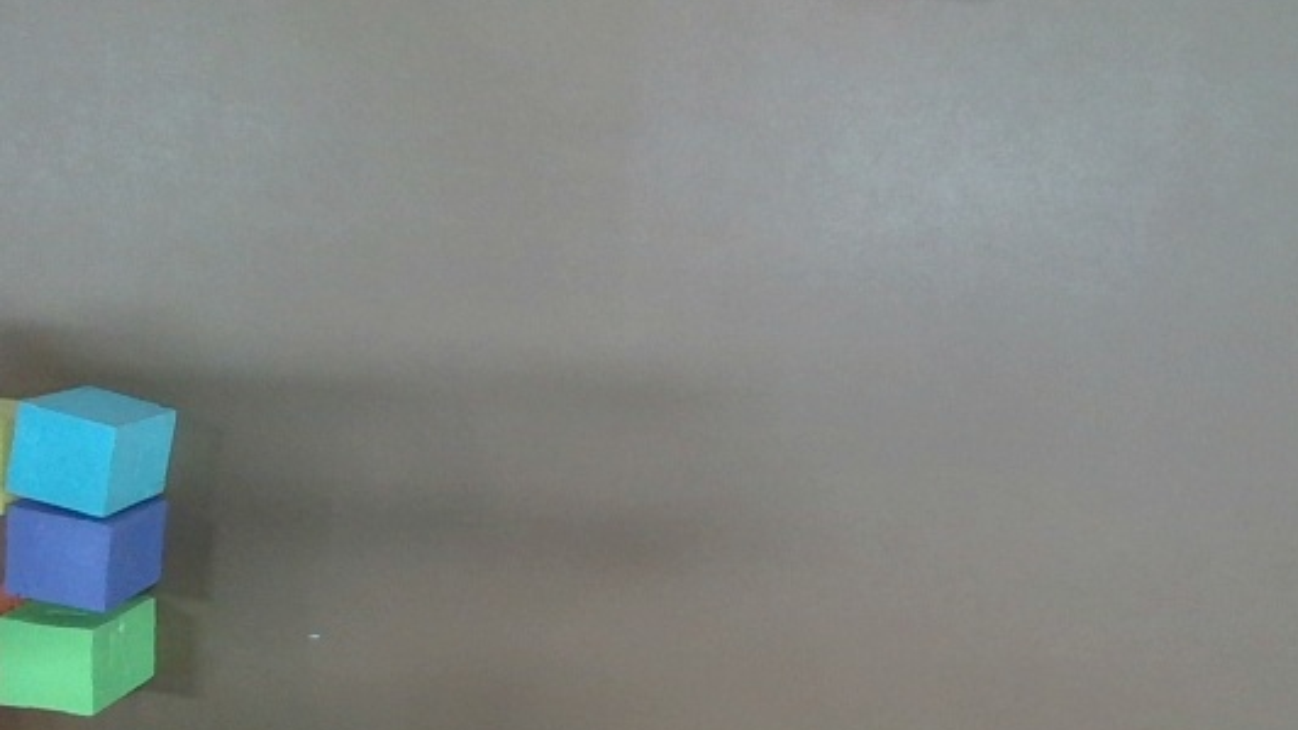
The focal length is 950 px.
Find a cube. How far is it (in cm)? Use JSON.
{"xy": [89, 450], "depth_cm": 56.3}
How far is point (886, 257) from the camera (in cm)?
60.3
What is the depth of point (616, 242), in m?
0.600
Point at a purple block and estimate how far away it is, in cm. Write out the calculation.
Pixel: (67, 560)
Endpoints: (86, 518), (86, 609)
Span in the image = 609 - 518 = 91 px
True span ~ 5.9 cm
Depth = focal length * true span / span in the image = 950 * 5.9 / 91 = 61.6 cm
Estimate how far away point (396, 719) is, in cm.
67.0
